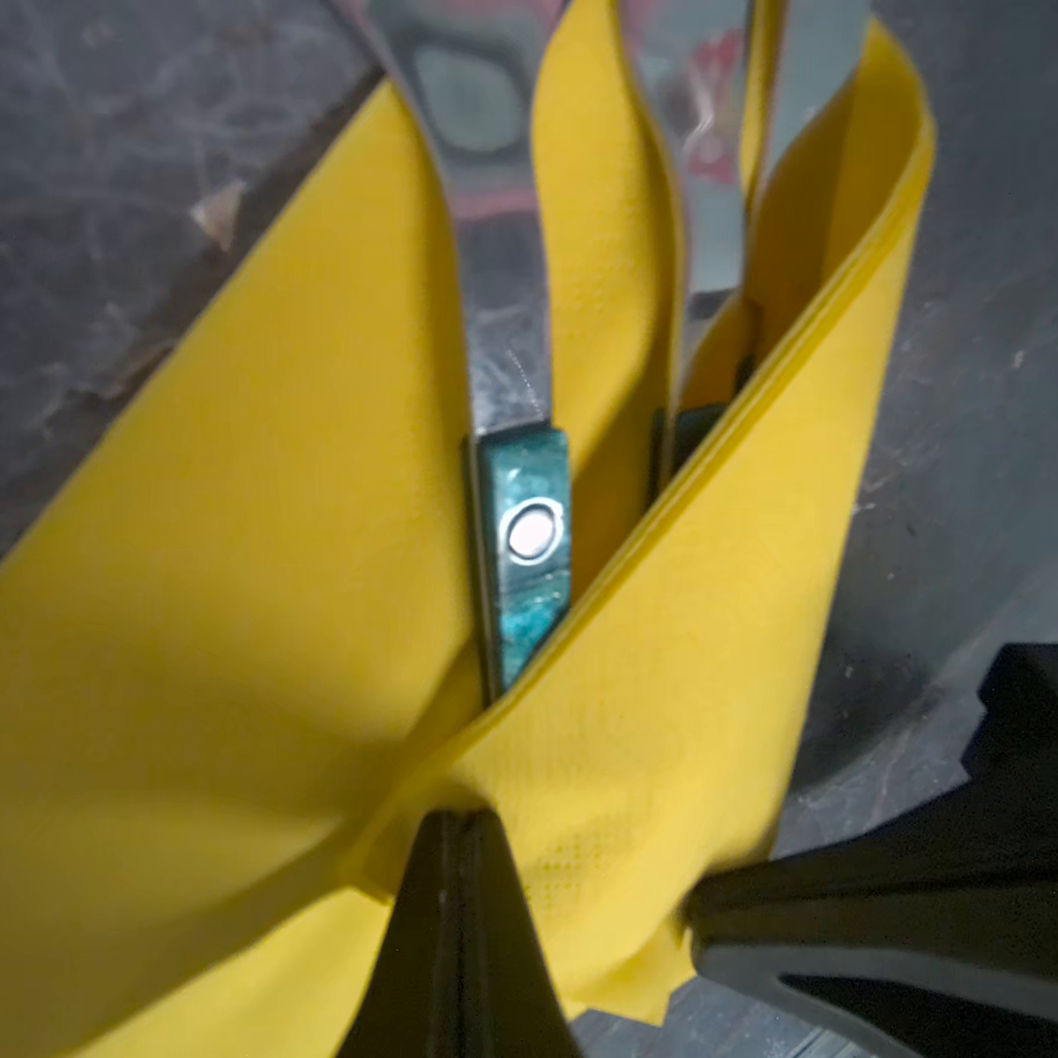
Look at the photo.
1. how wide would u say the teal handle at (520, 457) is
~1.3 centimeters.
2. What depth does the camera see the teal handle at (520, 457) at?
~7.4 centimeters.
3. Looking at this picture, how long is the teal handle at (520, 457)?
~3.1 centimeters.
